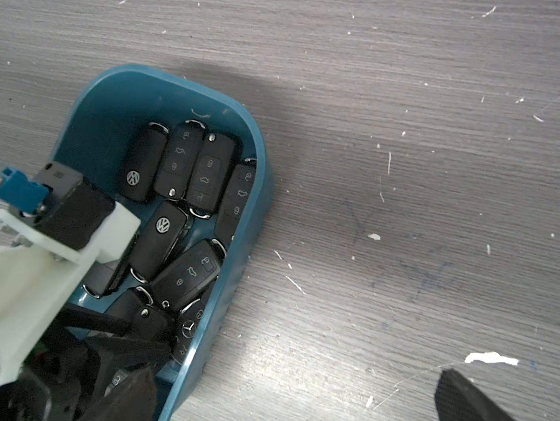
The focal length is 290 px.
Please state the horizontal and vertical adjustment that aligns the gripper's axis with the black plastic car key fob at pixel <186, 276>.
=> Left 9.6 cm, then down 5.9 cm
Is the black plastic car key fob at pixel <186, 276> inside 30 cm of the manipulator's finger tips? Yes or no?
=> Yes
